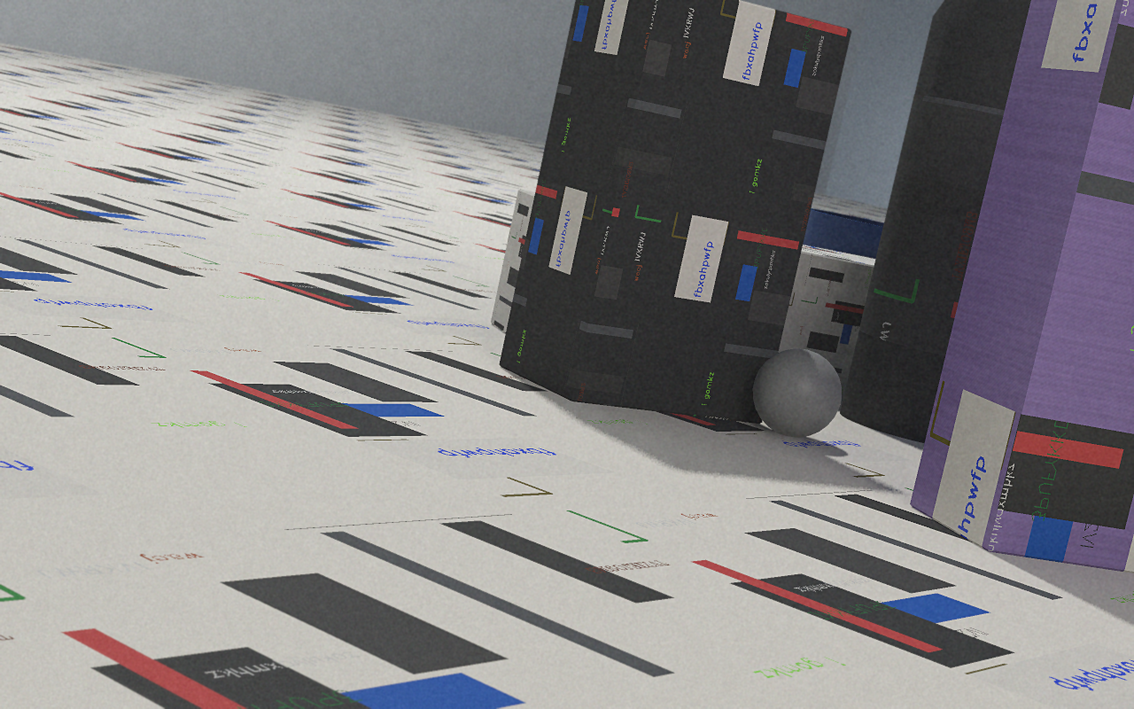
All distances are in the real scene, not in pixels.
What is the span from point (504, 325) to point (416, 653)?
538mm

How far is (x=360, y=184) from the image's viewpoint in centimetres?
176.5

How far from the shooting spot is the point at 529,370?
0.78m

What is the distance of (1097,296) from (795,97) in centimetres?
19.3

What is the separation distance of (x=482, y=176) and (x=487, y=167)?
1.067 ft

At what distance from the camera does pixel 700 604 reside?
472 mm

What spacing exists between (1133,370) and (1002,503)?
0.06 metres

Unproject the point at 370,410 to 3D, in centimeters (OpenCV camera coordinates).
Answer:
(-6.6, 1.9, 63.8)

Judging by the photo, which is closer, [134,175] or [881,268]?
[881,268]

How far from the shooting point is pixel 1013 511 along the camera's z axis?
0.62 m

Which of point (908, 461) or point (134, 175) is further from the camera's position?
point (134, 175)

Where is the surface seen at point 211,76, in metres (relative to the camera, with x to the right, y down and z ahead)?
(-0.751, -0.587, 4.021)

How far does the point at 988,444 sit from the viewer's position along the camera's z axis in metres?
0.63

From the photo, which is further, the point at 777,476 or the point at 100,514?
the point at 777,476

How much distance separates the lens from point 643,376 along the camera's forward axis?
76.3 centimetres

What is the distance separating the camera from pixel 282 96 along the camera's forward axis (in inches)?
160.57

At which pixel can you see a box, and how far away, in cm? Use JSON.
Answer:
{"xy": [672, 203], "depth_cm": 75.2}

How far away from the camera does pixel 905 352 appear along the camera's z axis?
84.7 cm
